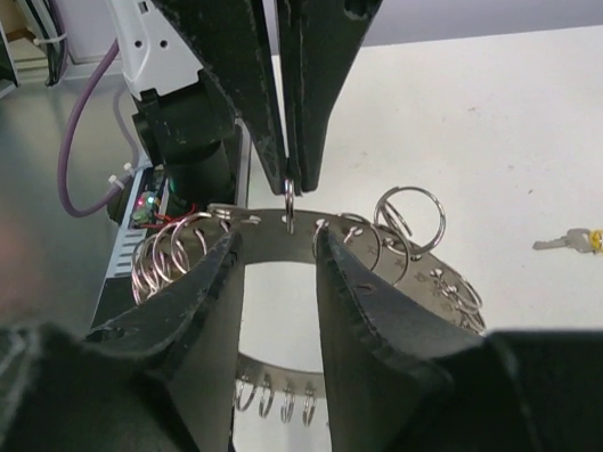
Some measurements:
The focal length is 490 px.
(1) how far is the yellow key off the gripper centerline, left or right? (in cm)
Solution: 26.8 cm to the right
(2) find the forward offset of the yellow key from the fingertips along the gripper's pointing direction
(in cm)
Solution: 14.7 cm
